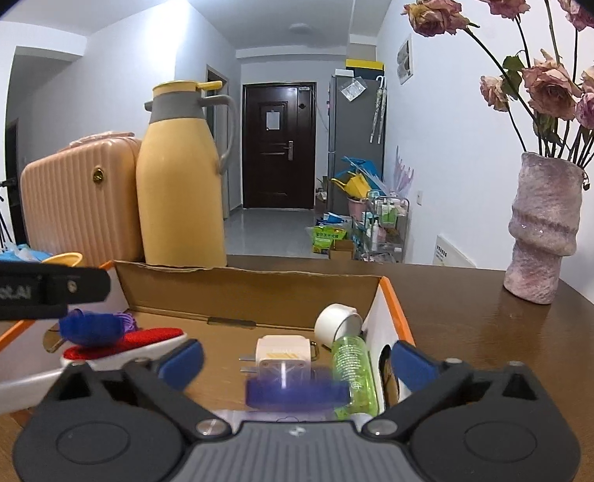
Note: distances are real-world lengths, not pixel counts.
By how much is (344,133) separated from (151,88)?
6.444 feet

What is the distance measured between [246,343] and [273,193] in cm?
449.8

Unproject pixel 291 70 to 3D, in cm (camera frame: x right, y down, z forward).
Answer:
(-8.6, -274.9, 408.4)

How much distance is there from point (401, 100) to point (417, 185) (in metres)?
0.851

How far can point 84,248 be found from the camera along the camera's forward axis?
0.415 meters

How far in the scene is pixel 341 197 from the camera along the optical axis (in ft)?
9.589

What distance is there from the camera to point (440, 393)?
0.063 m

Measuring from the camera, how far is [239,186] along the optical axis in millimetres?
4581

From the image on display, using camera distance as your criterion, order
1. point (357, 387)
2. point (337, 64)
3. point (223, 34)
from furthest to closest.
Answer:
point (337, 64) > point (223, 34) > point (357, 387)

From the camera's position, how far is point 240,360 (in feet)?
0.837

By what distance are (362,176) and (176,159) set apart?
2.323 metres

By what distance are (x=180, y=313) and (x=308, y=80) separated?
463.2 centimetres

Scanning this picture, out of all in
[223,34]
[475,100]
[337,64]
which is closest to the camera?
[475,100]

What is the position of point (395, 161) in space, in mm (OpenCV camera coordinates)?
(816, -687, 2286)

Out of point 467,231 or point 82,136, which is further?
point 82,136

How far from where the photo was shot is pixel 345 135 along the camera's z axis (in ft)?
9.062

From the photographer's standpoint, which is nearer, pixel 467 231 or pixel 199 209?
pixel 199 209

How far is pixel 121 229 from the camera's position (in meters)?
0.408

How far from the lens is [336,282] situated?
0.949 feet

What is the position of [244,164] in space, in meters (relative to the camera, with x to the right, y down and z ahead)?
(-0.859, -1.264, 4.610)

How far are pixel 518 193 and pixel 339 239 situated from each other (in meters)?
2.200

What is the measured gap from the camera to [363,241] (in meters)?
2.193
